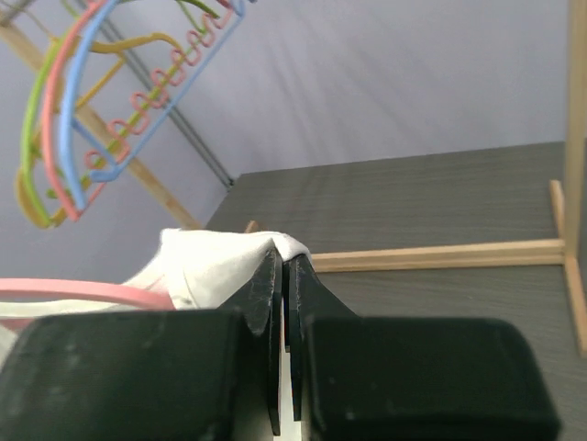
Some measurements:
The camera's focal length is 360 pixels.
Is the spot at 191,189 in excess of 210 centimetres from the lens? no
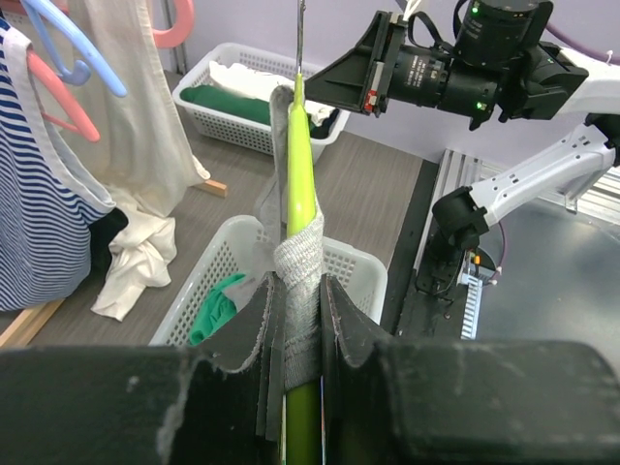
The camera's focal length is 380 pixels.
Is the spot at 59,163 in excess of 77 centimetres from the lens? no
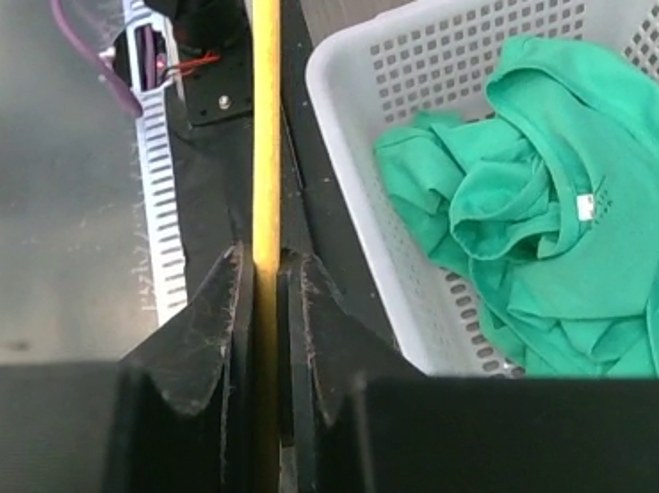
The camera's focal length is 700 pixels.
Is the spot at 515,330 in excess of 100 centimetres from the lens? no
